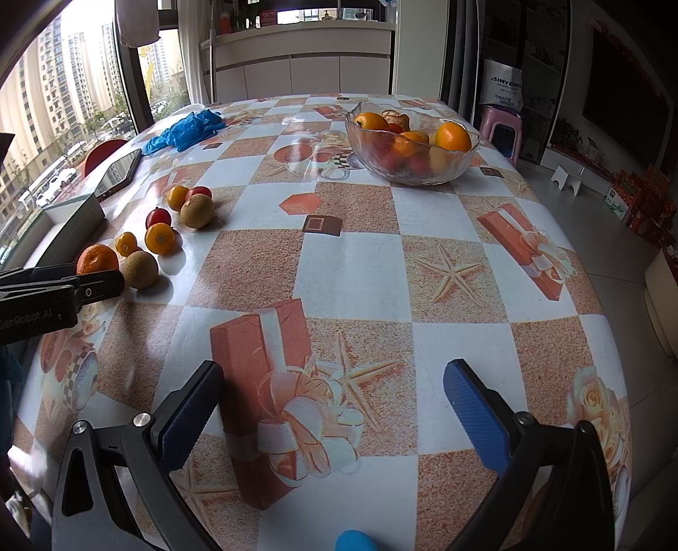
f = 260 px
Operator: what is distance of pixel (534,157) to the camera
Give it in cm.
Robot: approximately 144.1cm
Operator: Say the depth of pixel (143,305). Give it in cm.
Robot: approximately 13.4cm
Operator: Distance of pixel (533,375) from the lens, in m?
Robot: approximately 0.103m
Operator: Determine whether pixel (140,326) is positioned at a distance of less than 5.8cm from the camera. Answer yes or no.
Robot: no
